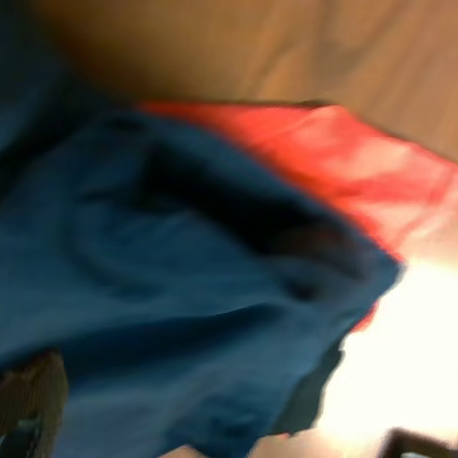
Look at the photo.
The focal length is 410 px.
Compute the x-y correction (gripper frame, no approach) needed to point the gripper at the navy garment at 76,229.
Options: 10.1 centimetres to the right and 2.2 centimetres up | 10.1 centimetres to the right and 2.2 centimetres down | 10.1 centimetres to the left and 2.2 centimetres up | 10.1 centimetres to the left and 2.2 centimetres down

10.1 centimetres to the left and 2.2 centimetres down

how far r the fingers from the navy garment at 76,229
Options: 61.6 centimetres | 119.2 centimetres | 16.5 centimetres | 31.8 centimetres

16.5 centimetres

